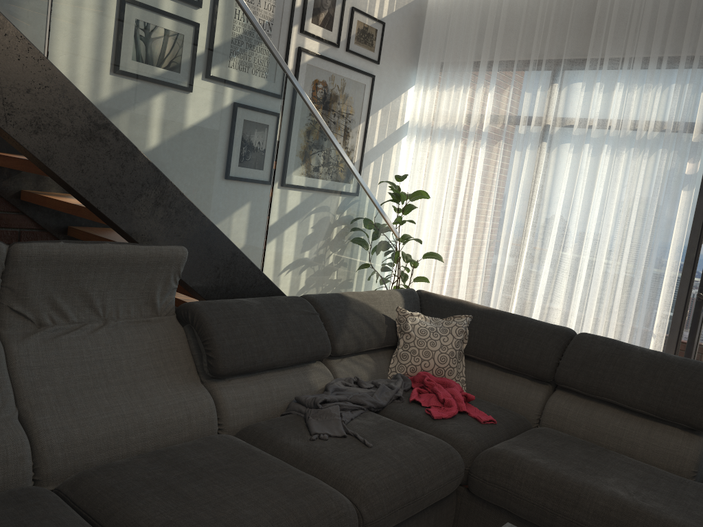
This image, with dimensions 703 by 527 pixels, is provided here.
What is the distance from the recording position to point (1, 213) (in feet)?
10.00

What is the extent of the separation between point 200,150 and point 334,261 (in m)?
1.04

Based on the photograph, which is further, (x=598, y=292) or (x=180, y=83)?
(x=598, y=292)

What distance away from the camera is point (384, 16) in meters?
4.93

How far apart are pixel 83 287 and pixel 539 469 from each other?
5.58 ft

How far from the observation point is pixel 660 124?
4121mm

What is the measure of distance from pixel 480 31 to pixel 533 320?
289 cm

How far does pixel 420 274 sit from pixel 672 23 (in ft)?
8.46

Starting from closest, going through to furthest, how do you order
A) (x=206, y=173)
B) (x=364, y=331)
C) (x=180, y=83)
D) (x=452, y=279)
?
(x=180, y=83), (x=206, y=173), (x=364, y=331), (x=452, y=279)

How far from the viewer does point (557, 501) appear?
6.79 ft

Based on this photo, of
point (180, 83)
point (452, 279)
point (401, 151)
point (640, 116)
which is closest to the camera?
point (180, 83)

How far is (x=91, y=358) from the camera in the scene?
2011mm

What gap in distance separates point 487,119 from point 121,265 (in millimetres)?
3478

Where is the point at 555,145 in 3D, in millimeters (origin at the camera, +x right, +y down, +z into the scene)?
(1529, -886, 4556)

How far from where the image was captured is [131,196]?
2.25 m

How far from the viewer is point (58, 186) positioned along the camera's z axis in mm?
3220

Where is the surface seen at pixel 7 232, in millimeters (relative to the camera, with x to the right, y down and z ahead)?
(-1743, -155, 3083)

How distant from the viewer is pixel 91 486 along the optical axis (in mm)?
1652

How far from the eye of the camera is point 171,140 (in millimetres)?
2385

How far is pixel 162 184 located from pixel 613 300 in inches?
131

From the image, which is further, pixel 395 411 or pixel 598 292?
pixel 598 292

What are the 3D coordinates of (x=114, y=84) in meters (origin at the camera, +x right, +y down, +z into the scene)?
(-0.85, -0.64, 2.17)
